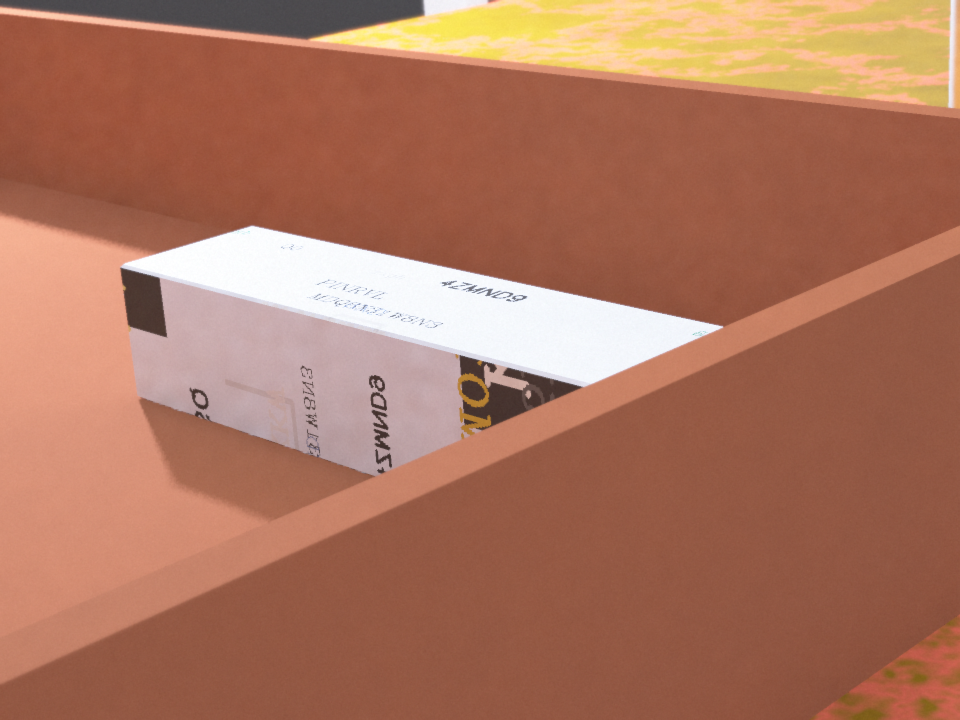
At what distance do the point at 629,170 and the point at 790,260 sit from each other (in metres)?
0.059

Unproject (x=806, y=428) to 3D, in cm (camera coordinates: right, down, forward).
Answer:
(5.5, 1.2, 30.1)

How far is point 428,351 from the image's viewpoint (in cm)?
40.2

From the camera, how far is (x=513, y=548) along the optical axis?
253mm

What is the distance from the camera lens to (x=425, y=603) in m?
0.242

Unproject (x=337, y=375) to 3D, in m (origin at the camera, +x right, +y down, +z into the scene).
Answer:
(-0.034, 0.004, 0.428)

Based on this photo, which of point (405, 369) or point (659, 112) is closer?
point (405, 369)

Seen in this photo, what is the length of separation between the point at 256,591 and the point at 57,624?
25 mm

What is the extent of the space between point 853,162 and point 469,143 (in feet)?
0.464

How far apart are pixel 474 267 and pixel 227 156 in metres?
0.128

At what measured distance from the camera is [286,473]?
0.436 meters

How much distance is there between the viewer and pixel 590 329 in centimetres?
40.3

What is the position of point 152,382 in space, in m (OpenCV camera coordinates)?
(-0.089, 0.006, 0.486)

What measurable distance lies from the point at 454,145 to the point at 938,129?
174 mm

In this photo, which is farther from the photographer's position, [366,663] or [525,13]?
[525,13]

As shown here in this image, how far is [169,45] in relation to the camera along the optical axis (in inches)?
25.85

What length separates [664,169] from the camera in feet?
1.652

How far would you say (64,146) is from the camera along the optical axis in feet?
2.389

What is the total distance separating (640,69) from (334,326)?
0.545 meters

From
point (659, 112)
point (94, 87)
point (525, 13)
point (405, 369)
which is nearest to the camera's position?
point (405, 369)

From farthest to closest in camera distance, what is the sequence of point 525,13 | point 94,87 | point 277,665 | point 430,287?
point 525,13 > point 94,87 > point 430,287 > point 277,665

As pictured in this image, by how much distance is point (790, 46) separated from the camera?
0.972 meters

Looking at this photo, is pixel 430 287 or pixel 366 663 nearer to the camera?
pixel 366 663
